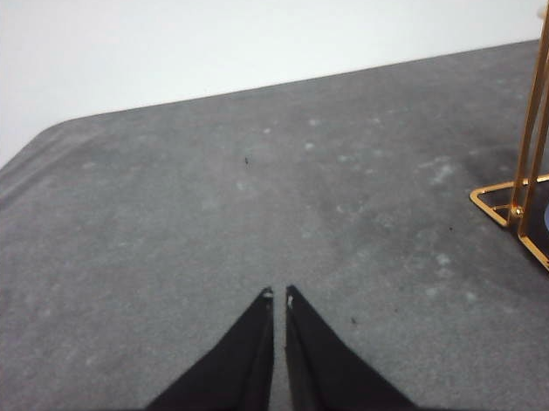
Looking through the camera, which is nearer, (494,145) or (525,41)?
(494,145)

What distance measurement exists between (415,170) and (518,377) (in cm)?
22.5

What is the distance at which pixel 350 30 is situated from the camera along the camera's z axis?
0.665 metres

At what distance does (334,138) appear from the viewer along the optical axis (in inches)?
19.16

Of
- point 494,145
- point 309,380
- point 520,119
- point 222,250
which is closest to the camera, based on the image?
point 309,380

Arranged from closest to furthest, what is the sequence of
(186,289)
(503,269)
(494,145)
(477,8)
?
(503,269)
(186,289)
(494,145)
(477,8)

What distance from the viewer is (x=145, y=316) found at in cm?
29.2

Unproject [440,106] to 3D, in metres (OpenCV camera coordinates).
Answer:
(0.216, -0.129, 0.515)

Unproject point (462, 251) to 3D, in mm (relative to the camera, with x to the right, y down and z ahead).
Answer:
(140, 35, 295)

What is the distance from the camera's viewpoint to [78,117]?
709 millimetres

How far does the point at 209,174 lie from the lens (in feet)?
1.504

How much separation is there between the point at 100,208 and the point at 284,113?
28.7 centimetres

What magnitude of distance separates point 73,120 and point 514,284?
2.334 feet

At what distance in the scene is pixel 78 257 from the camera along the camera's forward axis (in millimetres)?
363

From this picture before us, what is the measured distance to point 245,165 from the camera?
46.3 centimetres

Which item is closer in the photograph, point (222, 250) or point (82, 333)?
point (82, 333)

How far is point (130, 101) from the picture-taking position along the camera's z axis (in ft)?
2.301

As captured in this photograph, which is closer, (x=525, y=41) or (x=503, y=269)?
(x=503, y=269)

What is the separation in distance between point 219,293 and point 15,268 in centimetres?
20.5

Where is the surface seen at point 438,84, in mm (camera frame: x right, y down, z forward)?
(241, -178, 582)

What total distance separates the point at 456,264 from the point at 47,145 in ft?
1.995

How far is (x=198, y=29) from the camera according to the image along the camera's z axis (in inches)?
25.51
